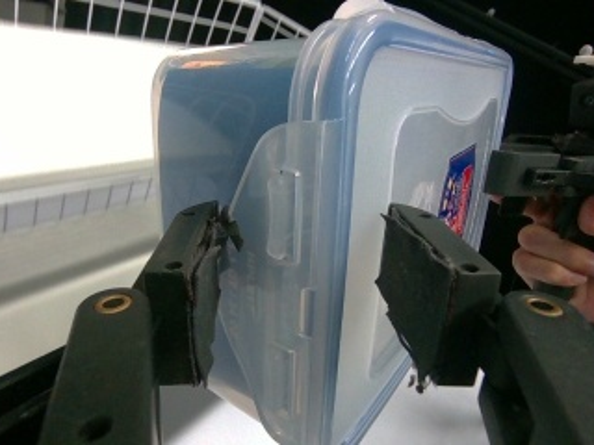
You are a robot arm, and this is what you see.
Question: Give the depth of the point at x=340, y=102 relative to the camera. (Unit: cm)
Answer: 9 centimeters or so.

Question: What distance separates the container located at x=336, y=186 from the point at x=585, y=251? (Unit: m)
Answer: ~0.25 meters

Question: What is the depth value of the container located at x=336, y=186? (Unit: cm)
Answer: I'd say 9 centimeters.

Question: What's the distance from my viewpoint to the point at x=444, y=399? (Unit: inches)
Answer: I'd say 18 inches.

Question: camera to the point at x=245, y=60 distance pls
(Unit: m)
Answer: Around 0.11 meters.

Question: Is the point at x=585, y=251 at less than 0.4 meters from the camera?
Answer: yes

